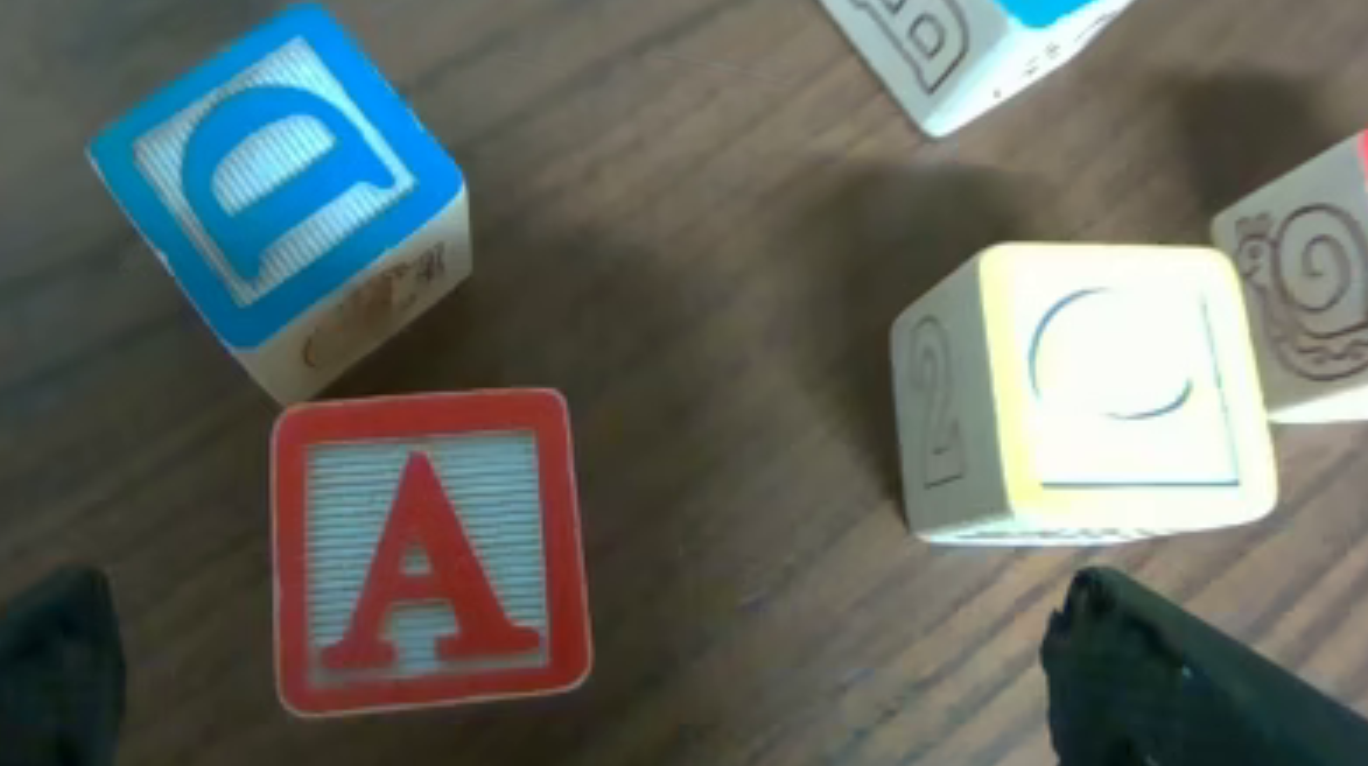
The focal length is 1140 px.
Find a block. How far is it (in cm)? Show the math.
Pixel: (281, 180)
Edge pixels: (179, 286), (406, 112)
Span in the image = √((406 − 179)² + (286 − 112)²) = 286 px
Actual span ≈ 2.9 cm
Distance from the camera = focal length × actual span / span in the image = 1140 × 2.9 / 286 = 11.6 cm
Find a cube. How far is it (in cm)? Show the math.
Pixel: (1075, 372)
Edge pixels: (898, 401), (1258, 384)
Span in the image = √((1258 − 898)² + (401 − 384)²) = 360 px
Actual span ≈ 3.9 cm
Distance from the camera = focal length × actual span / span in the image = 1140 × 3.9 / 360 = 12.3 cm
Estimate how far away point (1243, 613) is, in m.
0.142
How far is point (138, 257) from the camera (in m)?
0.145
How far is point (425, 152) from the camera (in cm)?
12.0
